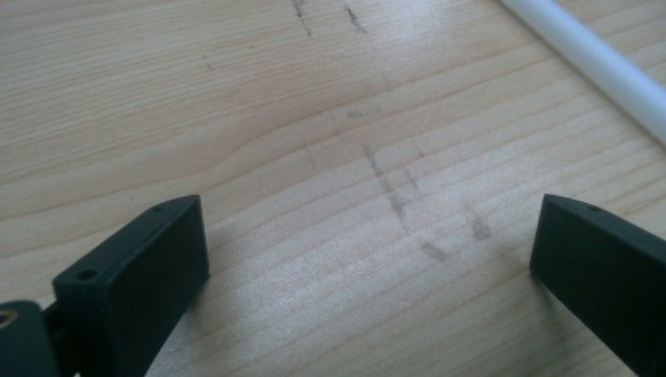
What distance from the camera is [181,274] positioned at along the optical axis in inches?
2.95

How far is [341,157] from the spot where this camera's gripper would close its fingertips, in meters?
0.02

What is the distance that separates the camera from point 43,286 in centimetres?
9.9

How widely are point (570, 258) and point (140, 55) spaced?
0.16 m

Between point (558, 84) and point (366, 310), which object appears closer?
point (366, 310)

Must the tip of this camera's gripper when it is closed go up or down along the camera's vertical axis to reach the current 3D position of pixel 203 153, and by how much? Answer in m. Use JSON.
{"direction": "up", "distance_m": 0.020}

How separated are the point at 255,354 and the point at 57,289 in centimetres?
5.4

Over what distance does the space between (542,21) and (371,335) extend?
0.15 metres

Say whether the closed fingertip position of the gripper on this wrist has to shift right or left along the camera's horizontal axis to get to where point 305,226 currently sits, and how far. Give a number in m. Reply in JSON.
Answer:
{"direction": "left", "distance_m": 0.018}

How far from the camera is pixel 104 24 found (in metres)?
0.14

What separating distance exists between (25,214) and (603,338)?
0.16 m

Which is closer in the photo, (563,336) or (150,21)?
(563,336)

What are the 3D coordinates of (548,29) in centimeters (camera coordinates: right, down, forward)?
(9.4, -7.0, 14.7)

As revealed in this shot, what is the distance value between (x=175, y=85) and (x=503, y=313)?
13.8 cm

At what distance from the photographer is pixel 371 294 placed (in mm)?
99

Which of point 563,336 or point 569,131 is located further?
point 569,131

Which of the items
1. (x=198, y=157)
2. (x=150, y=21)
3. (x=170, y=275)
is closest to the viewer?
(x=170, y=275)

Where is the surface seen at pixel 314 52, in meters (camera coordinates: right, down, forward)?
(-0.008, -0.056, 0.140)

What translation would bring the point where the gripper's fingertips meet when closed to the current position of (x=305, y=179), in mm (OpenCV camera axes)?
(-19, -10, 2)

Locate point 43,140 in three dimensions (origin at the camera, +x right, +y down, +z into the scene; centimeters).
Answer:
(-10.3, -1.7, 12.0)

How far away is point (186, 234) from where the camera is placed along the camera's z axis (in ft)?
0.25

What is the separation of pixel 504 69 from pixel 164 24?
5.70 inches

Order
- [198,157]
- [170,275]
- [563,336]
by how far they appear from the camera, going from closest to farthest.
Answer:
[170,275], [563,336], [198,157]

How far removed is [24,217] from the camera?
0.11m

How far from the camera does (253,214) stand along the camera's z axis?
0.11 m

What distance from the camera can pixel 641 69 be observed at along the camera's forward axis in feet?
0.45

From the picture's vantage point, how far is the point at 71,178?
0.11 m
